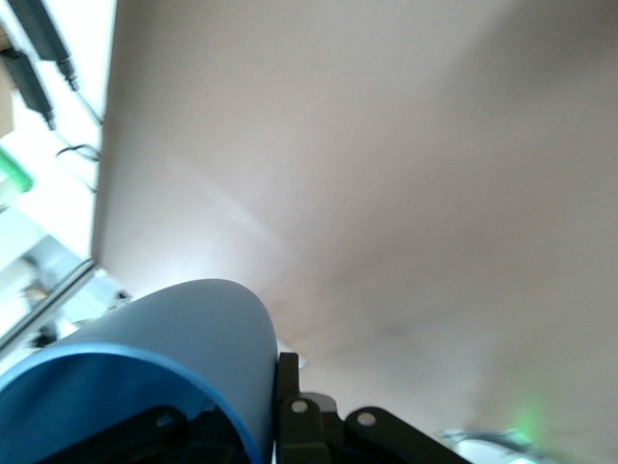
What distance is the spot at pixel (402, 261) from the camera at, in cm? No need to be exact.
58 centimeters

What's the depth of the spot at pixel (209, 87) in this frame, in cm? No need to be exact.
53 centimeters

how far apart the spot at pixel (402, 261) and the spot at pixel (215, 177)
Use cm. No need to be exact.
32 centimeters

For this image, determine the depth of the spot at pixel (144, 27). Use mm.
514 millimeters

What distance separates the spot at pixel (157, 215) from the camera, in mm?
837 millimeters

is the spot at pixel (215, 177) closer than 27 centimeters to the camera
nope

